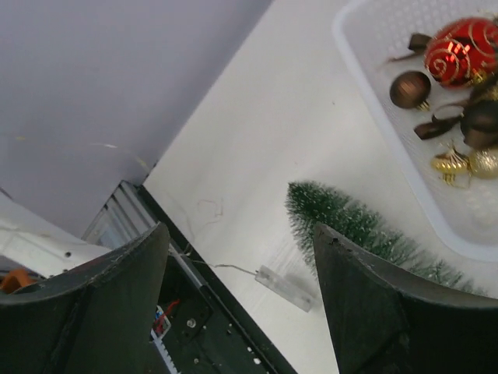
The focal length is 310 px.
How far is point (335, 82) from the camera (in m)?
0.489
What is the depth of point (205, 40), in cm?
66.7
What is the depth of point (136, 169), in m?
0.722
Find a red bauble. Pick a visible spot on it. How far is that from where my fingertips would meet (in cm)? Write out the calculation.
Where the fingertips would meet: at (241, 231), depth ~ 14.9 cm
Red bauble: at (461, 54), depth ~ 32.6 cm
Ahead = object depth - fingertip depth = 32.6 - 14.9 = 17.7 cm
Right of the fingertips ~ 23.3 cm
Down from the fingertips ~ -16.6 cm
Total distance = sqrt(ahead**2 + right**2 + down**2) = sqrt(17.7**2 + 23.3**2 + (-16.6)**2) = 33.6 cm
